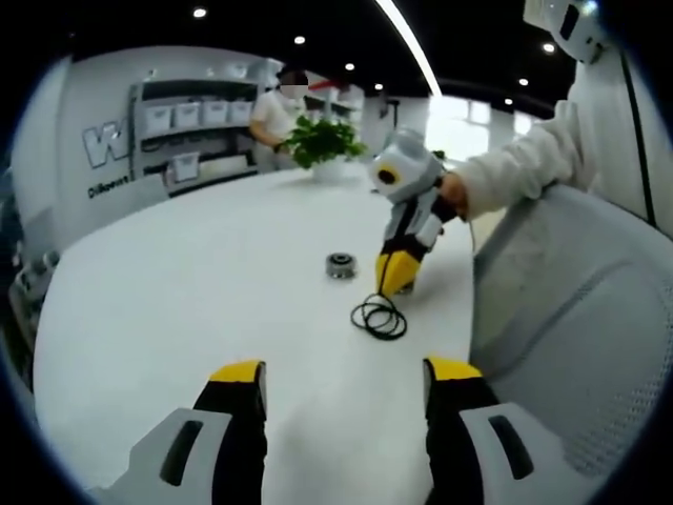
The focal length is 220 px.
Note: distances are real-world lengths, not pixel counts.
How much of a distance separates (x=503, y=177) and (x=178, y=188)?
2380mm

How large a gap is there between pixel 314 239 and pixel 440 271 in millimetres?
224

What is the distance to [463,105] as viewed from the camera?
3.677 m

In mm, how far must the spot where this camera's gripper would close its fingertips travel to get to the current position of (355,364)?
71

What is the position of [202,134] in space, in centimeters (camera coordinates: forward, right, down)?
(195.5, -163.4, -145.4)

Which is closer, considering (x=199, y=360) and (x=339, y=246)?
(x=199, y=360)

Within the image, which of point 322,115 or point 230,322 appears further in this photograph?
point 322,115

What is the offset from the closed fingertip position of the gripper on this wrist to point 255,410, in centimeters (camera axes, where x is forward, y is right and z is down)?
(-4.8, -3.7, 0.2)

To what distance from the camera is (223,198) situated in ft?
2.392

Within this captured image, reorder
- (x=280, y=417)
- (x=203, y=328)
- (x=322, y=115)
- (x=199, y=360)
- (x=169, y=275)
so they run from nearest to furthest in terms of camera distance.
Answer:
(x=280, y=417), (x=199, y=360), (x=203, y=328), (x=169, y=275), (x=322, y=115)

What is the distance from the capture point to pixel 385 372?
0.557 feet

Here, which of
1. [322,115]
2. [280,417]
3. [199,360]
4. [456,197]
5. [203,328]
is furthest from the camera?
[322,115]

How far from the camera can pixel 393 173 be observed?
0.791ft

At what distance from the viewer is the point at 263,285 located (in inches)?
10.83

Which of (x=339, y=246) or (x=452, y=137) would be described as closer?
(x=339, y=246)

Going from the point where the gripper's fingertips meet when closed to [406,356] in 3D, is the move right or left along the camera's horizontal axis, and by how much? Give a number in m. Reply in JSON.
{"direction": "right", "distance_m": 0.056}

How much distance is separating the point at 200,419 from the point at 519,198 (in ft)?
1.409

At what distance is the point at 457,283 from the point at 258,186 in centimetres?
88.0

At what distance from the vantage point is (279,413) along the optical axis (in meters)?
0.132

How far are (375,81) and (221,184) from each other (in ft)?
16.944

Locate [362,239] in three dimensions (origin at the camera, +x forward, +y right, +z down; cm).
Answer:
(41.1, 3.9, -3.4)

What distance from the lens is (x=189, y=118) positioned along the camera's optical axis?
1.448m

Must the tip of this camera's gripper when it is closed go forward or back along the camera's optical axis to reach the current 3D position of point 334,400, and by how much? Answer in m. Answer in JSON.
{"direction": "forward", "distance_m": 0.031}

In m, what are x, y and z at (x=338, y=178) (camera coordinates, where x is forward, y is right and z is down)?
(0.961, -0.015, -0.357)

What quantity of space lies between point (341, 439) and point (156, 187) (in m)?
1.311

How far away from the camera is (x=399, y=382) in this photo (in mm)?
160

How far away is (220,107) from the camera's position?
1.652 meters
